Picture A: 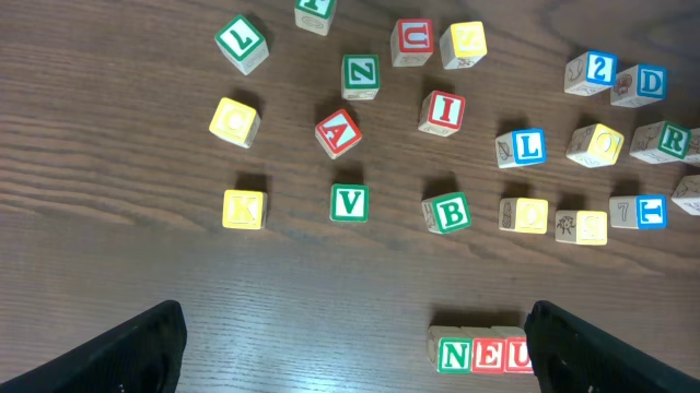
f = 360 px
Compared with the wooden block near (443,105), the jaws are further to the left in the image.
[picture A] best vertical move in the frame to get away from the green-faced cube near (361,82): down
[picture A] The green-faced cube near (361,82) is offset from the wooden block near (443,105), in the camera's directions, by 71 millimetres to the left, 17 millimetres up and 7 millimetres back.
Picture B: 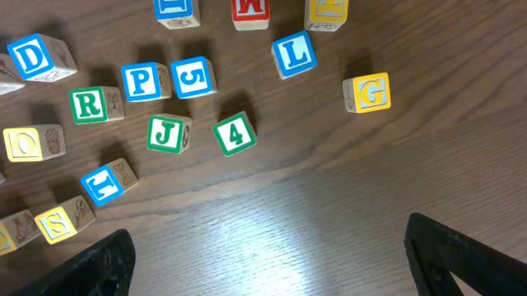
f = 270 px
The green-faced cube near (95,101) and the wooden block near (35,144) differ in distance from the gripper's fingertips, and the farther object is the wooden block.
